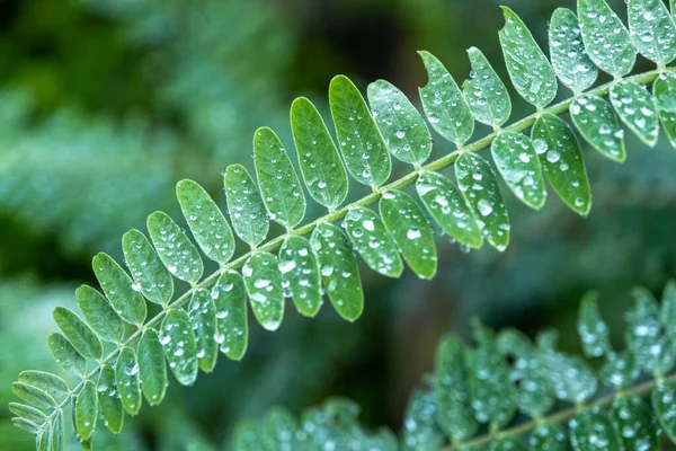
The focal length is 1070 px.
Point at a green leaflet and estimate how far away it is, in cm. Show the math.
Pixel: (358, 134)
Edges: (336, 77), (377, 185)
Size in pixels = √((377 - 336)² + (185 - 77)²) = 116 px
True size ≈ 2.5 cm
Distance from the camera = focal length · true size / size in pixels = 1070 · 2.5 / 116 = 23.1 cm
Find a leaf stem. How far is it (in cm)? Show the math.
Pixel: (338, 217)
Edges: (50, 415), (672, 68)
Size in pixels = √((672 - 50)² + (415 - 68)²) = 712 px
True size ≈ 15.1 cm
Distance from the camera = focal length · true size / size in pixels = 1070 · 15.1 / 712 = 22.7 cm
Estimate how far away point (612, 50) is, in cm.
22.8
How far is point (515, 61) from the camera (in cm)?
23.1
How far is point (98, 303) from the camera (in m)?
0.230
